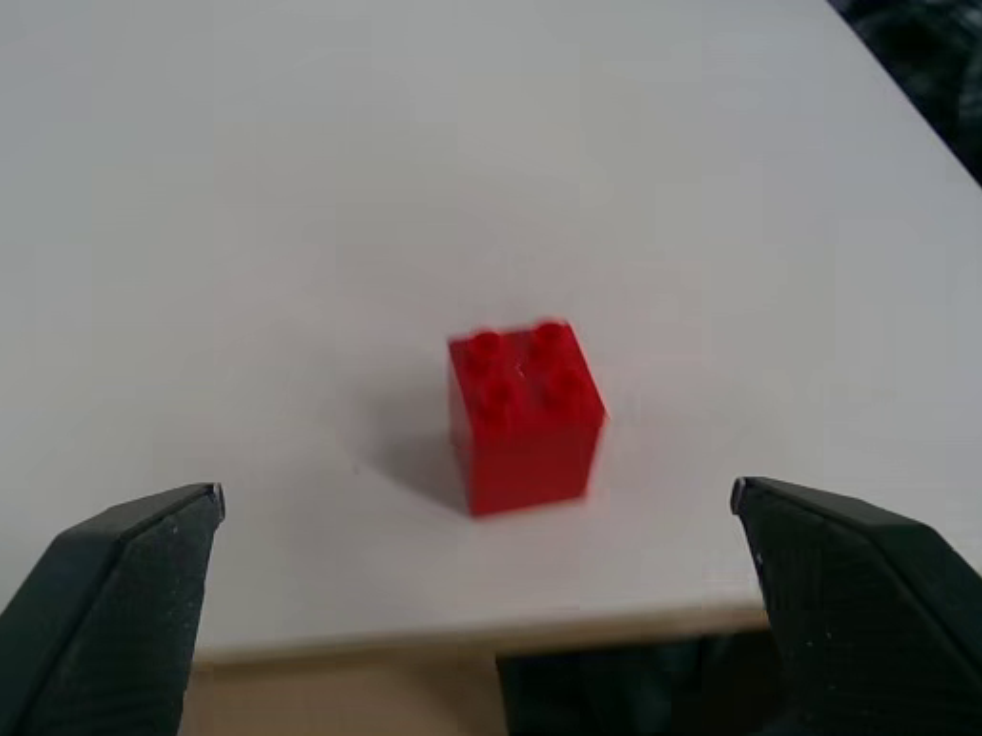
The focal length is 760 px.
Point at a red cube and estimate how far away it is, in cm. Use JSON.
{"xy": [525, 414], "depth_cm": 16.3}
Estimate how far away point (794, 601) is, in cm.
8.8
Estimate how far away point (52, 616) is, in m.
0.064
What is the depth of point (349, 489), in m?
0.193
